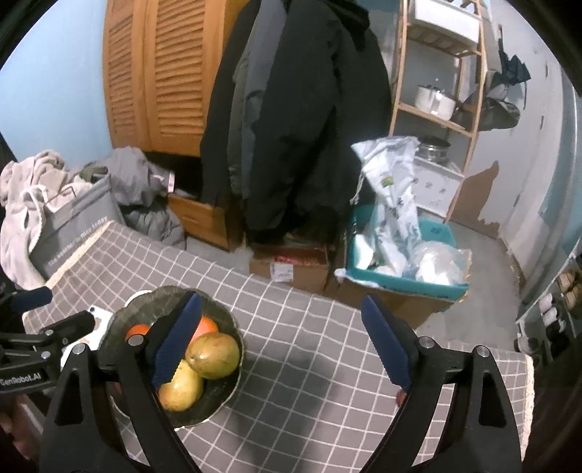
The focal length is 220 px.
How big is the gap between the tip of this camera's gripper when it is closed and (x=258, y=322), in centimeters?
25.1

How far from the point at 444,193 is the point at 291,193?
0.51m

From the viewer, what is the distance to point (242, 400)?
24.0 cm

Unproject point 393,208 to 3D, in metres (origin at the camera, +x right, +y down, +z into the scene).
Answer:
(0.257, -0.063, 0.470)

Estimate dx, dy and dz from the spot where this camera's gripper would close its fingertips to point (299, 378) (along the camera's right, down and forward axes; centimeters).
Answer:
(2.4, 16.4, 13.9)

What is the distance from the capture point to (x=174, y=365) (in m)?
0.07

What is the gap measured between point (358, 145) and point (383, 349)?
0.45 metres

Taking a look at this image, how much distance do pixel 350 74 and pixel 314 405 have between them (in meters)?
0.66

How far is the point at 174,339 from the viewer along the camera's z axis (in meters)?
0.08

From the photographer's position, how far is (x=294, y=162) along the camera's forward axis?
0.52 m

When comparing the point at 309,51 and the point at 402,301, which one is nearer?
the point at 309,51

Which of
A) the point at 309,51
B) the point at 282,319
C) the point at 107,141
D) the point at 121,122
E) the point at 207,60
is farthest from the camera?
the point at 107,141

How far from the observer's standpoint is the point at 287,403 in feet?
0.78

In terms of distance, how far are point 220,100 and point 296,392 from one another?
660 mm

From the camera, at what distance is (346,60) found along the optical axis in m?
0.41

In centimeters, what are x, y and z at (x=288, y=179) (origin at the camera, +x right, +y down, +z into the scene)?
(1.8, -14.2, 55.9)

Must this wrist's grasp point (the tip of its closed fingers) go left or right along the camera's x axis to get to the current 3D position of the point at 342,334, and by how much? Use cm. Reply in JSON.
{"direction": "right", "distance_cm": 9.8}

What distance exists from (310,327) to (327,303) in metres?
0.05

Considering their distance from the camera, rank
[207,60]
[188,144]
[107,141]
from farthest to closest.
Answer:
[107,141] → [188,144] → [207,60]

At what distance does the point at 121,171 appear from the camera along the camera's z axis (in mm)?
646

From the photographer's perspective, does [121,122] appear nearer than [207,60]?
No

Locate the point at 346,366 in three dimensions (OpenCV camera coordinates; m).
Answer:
(0.099, 0.201, 0.292)

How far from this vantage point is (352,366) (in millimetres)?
293

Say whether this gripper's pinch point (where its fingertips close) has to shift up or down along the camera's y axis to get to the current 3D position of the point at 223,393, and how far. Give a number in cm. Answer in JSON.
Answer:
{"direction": "down", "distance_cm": 16.6}

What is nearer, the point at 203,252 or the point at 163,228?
the point at 163,228

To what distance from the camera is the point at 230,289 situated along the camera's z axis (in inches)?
15.32

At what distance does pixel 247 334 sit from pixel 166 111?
2.555 ft
